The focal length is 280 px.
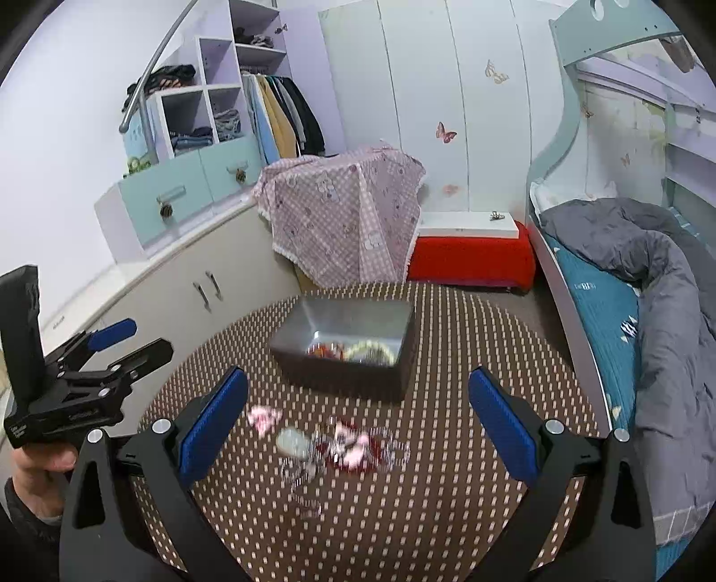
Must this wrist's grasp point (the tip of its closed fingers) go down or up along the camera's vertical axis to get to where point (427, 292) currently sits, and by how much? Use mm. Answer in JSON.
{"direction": "up", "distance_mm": 37}

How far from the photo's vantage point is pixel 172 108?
2.572 ft

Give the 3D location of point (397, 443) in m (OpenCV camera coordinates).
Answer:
(0.038, 0.142, 0.232)

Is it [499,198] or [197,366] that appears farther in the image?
[499,198]

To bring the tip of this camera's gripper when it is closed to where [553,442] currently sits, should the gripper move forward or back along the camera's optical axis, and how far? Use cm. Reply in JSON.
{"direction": "back", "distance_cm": 7.6}

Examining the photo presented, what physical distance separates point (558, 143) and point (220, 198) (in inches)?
69.95

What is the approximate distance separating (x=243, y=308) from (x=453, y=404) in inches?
38.66

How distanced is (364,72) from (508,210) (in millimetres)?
1207

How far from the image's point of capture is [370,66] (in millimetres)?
1219

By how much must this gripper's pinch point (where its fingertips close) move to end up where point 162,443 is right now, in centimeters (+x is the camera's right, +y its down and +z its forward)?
(-5.5, 0.5, -7.6)

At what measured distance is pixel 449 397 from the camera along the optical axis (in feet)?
0.86

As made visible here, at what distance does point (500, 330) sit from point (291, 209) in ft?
3.34

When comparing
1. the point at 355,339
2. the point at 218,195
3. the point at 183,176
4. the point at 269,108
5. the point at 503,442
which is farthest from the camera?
the point at 269,108

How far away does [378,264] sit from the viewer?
3.432ft

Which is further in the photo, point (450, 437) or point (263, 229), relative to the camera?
point (263, 229)

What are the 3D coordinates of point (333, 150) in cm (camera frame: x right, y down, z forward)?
(-14.3, -86.7, 152.9)

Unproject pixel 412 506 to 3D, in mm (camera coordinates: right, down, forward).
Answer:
(46, 177, 176)

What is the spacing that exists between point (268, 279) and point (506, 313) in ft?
3.45

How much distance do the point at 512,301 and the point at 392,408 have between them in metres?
1.39

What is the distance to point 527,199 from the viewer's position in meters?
1.38

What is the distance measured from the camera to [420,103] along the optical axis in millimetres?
1286

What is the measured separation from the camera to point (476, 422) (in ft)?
0.76

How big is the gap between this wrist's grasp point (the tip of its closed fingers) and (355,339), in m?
0.23

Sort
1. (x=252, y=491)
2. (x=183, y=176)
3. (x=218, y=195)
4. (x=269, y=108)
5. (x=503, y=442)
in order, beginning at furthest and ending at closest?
(x=269, y=108)
(x=218, y=195)
(x=183, y=176)
(x=252, y=491)
(x=503, y=442)

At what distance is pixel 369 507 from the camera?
18.2 centimetres

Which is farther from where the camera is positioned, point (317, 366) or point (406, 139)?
point (406, 139)

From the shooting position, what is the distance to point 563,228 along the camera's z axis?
0.99 metres
